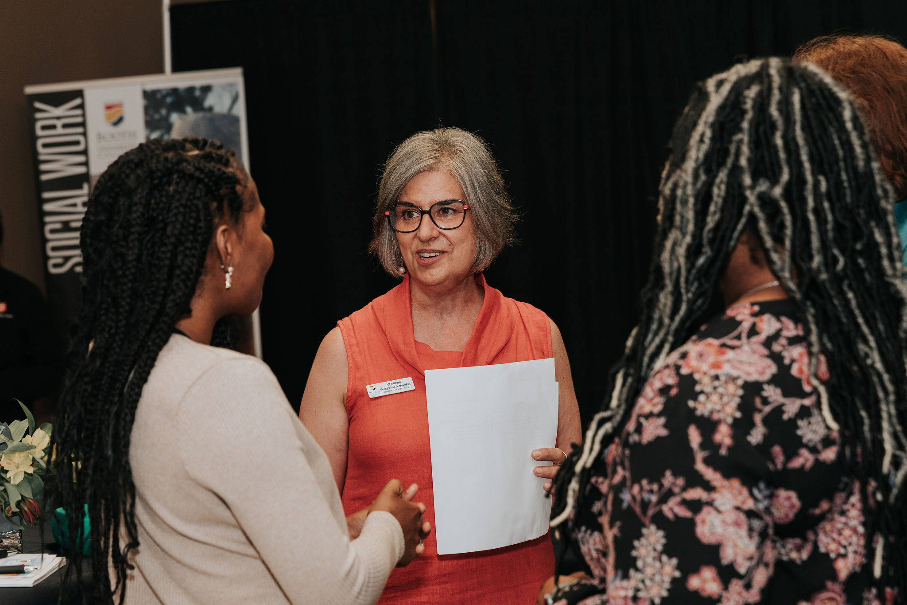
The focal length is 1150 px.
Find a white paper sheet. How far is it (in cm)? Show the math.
Position in the image: (489, 453)
Edge pixels: (480, 549), (500, 364)
Size in pixels = √((500 − 480)² + (549 − 364)²) = 186 px
True size ≈ 27.8 cm
Distance = focal length × true size / size in pixels = 1150 × 27.8 / 186 = 171.9 cm
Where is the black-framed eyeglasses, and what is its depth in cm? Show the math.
Position in the image: (436, 213)
Edge pixels: (387, 219), (468, 208)
Size in pixels = √((468 − 387)² + (219 − 208)²) = 82 px
True size ≈ 13.2 cm
Distance = focal length × true size / size in pixels = 1150 × 13.2 / 82 = 185.1 cm
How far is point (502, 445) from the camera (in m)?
1.73
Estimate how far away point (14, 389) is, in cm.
261.6
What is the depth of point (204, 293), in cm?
140.7
